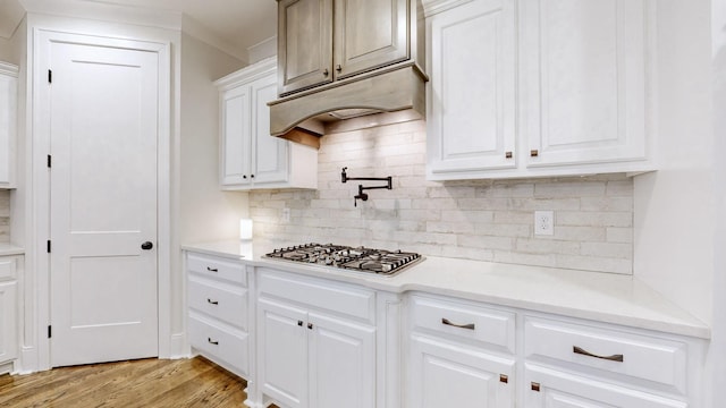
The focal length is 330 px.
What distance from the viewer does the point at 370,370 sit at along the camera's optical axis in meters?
1.49

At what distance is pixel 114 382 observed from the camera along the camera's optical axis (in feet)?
7.28

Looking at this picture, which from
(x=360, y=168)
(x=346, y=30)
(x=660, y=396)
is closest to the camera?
(x=660, y=396)

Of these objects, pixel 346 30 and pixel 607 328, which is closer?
pixel 607 328

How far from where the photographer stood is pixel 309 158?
2.50 meters

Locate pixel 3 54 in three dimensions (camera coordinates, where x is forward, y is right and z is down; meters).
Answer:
(2.73, -3.02, -1.25)

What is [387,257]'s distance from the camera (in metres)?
1.83

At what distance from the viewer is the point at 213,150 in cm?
284

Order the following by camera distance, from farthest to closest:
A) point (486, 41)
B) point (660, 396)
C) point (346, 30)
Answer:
point (346, 30), point (486, 41), point (660, 396)

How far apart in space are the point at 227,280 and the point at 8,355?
5.65ft

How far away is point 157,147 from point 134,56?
721mm

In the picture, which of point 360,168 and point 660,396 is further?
point 360,168

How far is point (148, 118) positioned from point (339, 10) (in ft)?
5.69

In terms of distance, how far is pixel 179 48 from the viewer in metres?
2.61

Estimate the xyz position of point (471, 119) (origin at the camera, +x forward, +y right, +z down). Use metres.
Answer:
(1.60, 0.53, -0.42)

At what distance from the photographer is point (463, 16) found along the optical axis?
1.62 meters

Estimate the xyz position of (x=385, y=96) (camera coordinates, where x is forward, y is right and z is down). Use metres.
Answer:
(1.68, 0.11, -0.55)

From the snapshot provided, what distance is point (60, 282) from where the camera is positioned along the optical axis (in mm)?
2379

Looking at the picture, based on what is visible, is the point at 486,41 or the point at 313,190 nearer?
the point at 486,41

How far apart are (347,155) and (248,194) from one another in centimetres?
123

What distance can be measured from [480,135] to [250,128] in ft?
5.94

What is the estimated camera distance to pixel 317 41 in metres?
1.98

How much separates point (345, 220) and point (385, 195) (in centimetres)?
39
